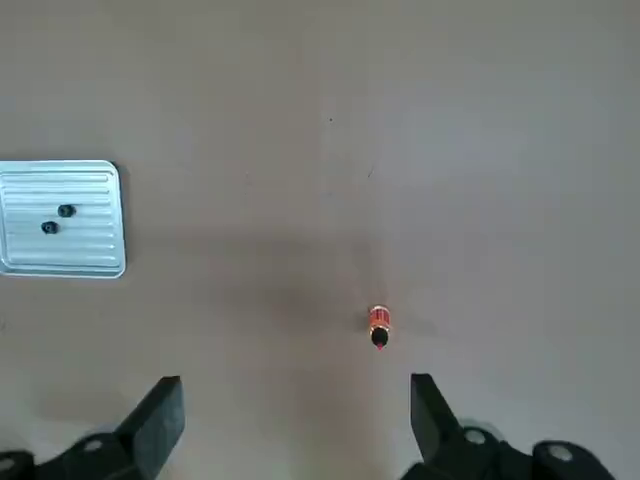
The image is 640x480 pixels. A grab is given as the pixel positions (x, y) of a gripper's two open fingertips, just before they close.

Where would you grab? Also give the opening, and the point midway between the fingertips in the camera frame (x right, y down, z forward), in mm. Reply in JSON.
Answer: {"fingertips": [[363, 326], [395, 327]], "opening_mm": 44, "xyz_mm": [81, 120, 544]}

